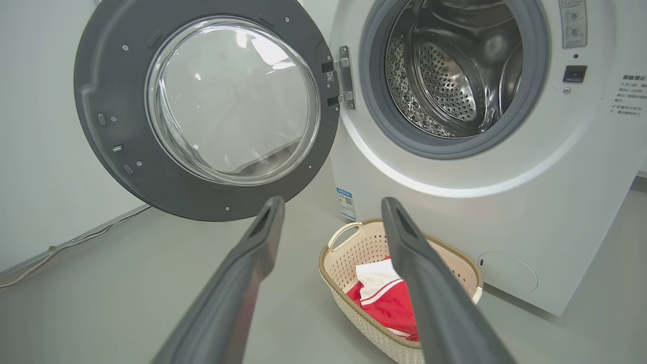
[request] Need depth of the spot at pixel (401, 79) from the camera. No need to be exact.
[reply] 52 cm.
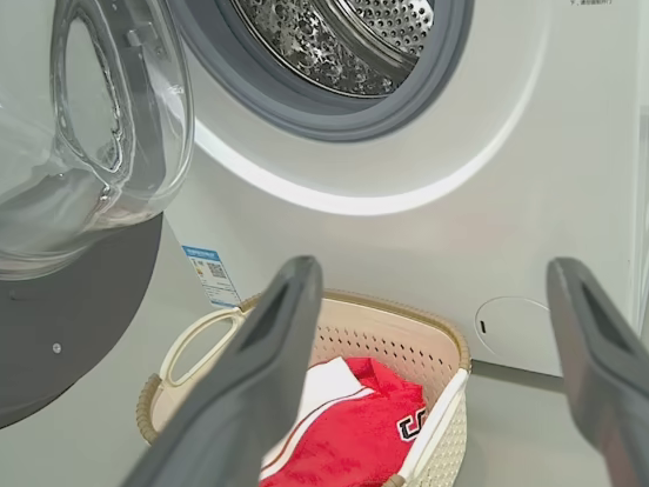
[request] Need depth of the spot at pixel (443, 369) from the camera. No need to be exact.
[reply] 58 cm.
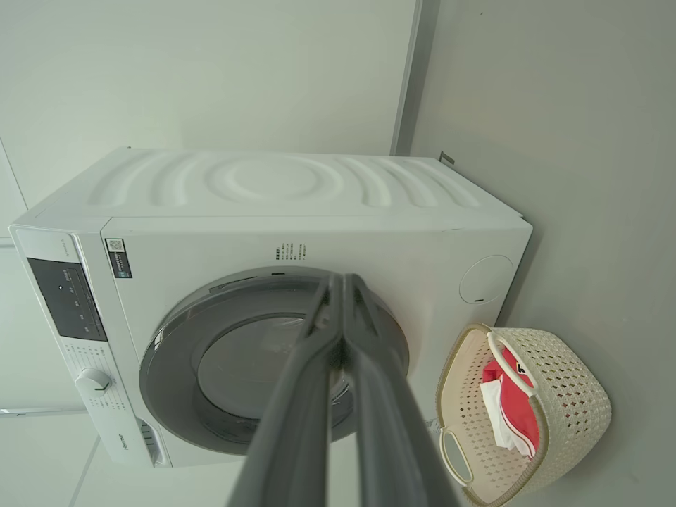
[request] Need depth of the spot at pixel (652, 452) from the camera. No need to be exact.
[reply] 40 cm.
